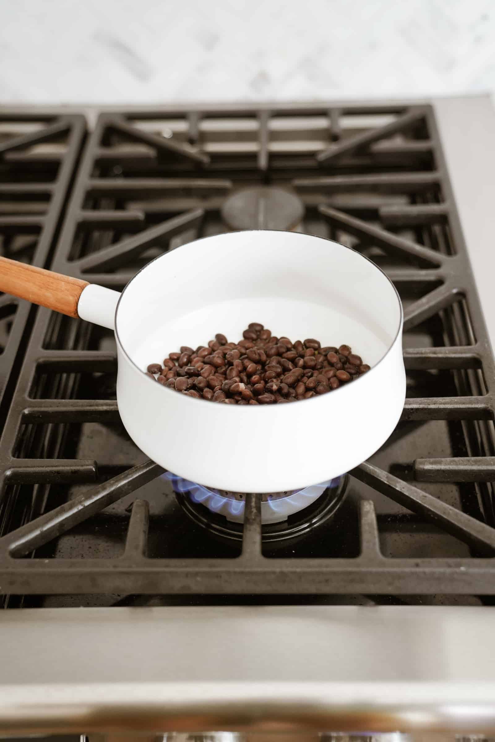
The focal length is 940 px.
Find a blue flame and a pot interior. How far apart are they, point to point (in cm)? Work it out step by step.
Blue flame: at (238, 505), depth ~ 55.0 cm
Pot interior: at (259, 295), depth ~ 67.1 cm
Difference in the image plane ~ 13.4 cm
Depth difference = 67.1 - 55.0 = 12.1 cm
Distance = sqrt(difference in the image plane**2 + depth difference**2) = sqrt(13.4**2 + 12.1**2) = 18.1 cm
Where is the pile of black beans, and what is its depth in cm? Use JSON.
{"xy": [258, 369], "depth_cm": 60.6}
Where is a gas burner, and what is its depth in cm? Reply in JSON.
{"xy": [273, 504], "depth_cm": 55.0}
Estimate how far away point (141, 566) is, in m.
0.501
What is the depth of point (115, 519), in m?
0.575
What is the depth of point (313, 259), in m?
0.627
